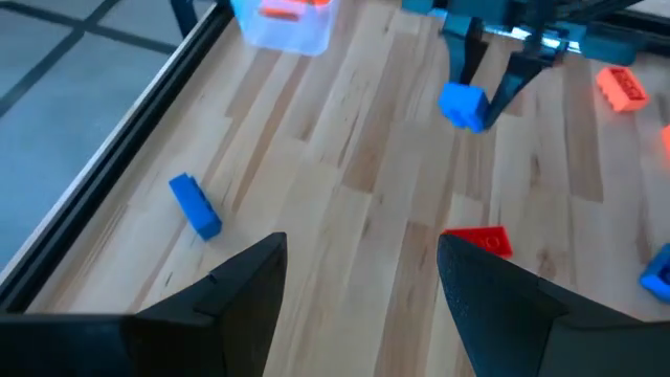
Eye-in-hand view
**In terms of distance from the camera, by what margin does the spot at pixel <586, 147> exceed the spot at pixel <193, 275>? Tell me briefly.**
Roughly 0.101 m.

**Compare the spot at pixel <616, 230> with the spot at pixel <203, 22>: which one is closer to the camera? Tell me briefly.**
The spot at pixel <616, 230> is the nearer one.

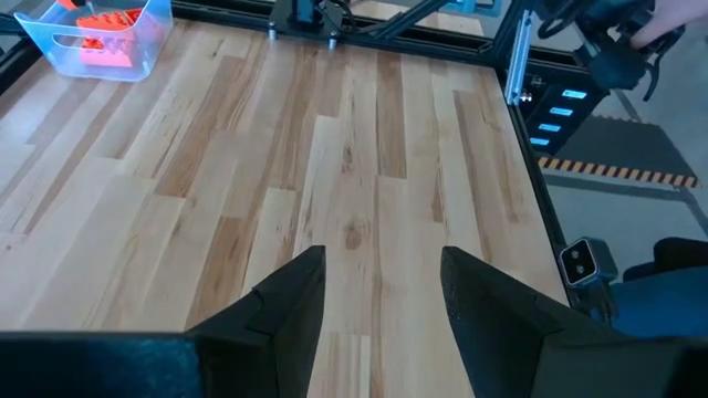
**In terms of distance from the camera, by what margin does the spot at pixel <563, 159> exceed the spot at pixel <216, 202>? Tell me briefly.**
Roughly 1.466 m.

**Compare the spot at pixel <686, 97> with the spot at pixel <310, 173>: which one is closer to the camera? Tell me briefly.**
The spot at pixel <310, 173> is the nearer one.

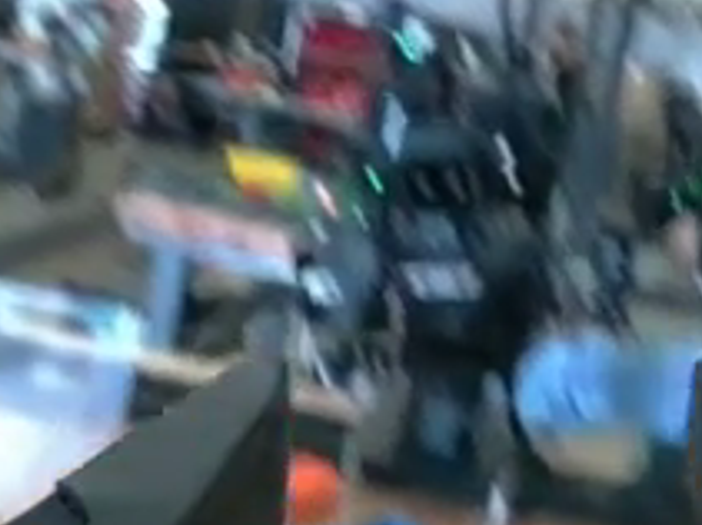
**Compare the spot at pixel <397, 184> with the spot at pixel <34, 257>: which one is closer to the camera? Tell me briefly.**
The spot at pixel <397, 184> is the nearer one.

